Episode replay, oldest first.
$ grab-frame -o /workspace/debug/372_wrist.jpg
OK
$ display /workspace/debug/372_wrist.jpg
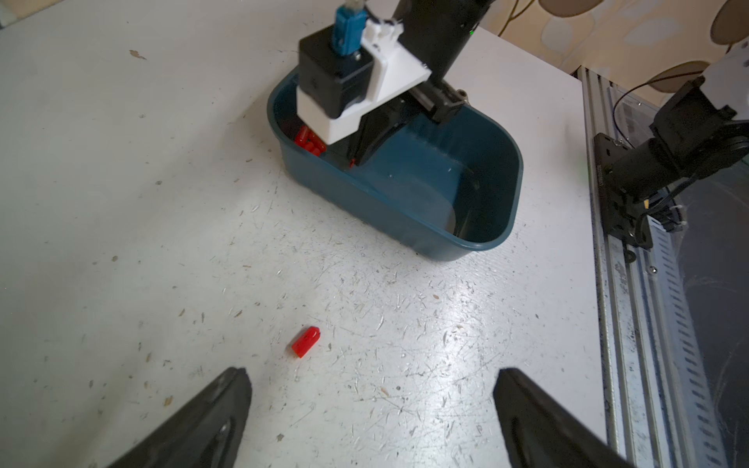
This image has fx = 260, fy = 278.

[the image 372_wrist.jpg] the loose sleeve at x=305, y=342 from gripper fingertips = 0.13 m
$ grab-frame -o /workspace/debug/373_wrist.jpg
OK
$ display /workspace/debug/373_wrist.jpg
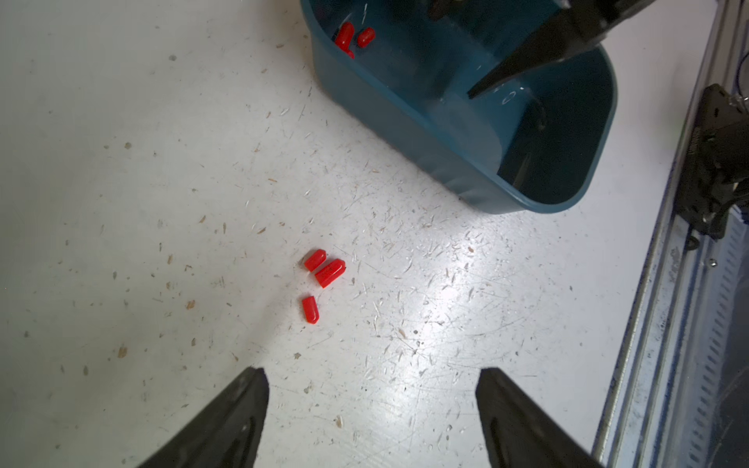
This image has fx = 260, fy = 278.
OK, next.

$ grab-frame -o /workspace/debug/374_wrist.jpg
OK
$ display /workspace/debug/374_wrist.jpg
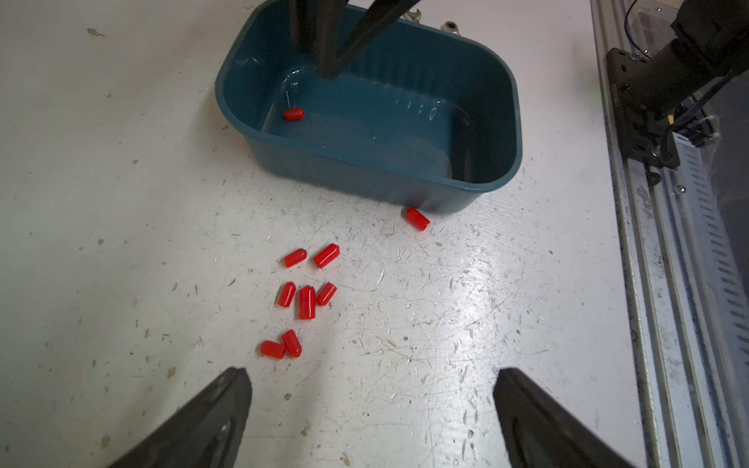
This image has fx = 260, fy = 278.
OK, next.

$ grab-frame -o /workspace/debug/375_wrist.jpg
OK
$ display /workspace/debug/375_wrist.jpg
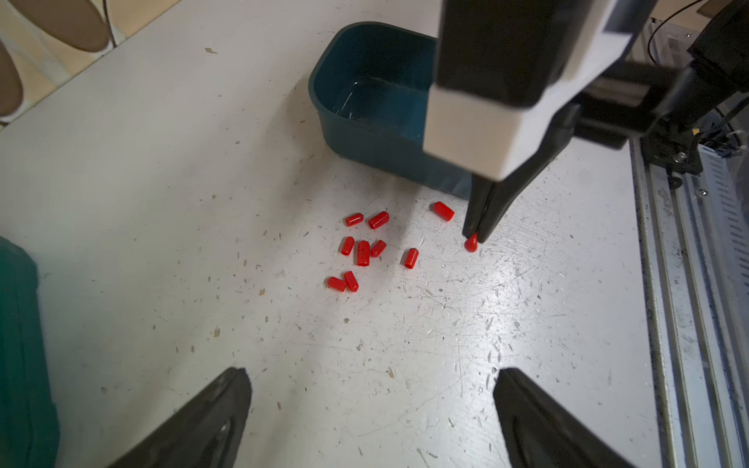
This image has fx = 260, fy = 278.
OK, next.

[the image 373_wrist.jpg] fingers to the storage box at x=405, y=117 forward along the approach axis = 0.13 m
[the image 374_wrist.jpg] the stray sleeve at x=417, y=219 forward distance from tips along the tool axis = 0.16 m
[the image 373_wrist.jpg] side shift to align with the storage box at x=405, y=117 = right: 0.02 m
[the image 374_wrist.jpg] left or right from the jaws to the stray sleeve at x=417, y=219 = right
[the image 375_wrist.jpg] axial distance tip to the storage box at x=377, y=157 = 0.22 m
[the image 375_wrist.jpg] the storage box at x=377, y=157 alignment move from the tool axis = right: 0.00 m; up: 0.03 m
